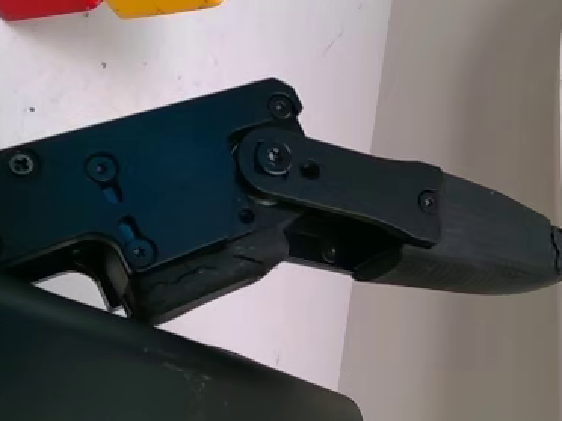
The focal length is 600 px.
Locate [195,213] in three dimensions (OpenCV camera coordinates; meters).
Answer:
(-0.012, 0.001, 0.084)

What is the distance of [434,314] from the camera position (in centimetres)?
62.0

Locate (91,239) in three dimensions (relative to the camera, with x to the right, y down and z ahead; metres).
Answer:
(-0.025, 0.004, 0.079)

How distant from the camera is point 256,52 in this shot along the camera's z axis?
46.4cm

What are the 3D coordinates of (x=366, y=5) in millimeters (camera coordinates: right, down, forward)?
(108, -257, 759)

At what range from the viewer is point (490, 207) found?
4.02 inches

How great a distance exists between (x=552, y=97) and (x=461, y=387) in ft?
1.235

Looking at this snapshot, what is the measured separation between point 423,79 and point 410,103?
41 millimetres

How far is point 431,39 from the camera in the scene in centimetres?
82.1

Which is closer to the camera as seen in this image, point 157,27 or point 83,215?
point 83,215

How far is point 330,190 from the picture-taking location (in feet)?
0.296

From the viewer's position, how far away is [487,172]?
0.693 metres

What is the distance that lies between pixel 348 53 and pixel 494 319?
33.3 centimetres

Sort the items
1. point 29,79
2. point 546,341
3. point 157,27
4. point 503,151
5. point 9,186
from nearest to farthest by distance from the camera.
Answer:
point 9,186 → point 29,79 → point 157,27 → point 546,341 → point 503,151

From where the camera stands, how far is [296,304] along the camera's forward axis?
53.5 centimetres

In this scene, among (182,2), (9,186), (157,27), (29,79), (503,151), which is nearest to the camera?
(9,186)

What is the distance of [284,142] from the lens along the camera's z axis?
0.091 m

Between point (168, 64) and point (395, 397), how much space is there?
40.7cm

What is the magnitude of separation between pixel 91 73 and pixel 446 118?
1.790 feet

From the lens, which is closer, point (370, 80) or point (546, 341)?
point (546, 341)

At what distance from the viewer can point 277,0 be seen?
0.499 m

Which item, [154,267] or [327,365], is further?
[327,365]
